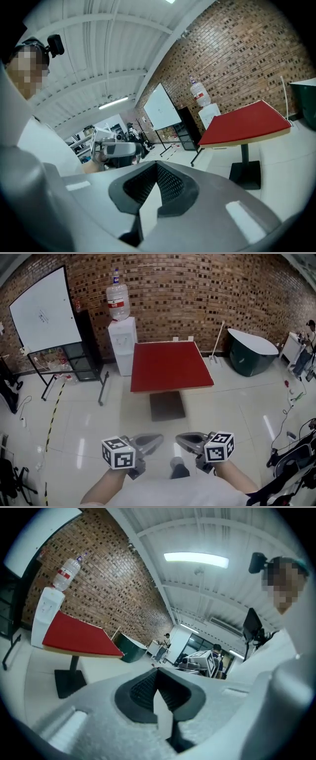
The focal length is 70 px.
closer to viewer the spot at (138, 639) vs the spot at (197, 578): The spot at (197, 578)
farthest of the spot at (203, 587) and the spot at (116, 594): The spot at (203, 587)
the spot at (190, 607) camera range: 302 cm
depth reading for the spot at (150, 589): 214 cm
d(the spot at (190, 607), the spot at (138, 639)): 257 cm
range to the spot at (139, 618): 237 cm
the spot at (139, 618) distance from the spot at (116, 594): 107 cm
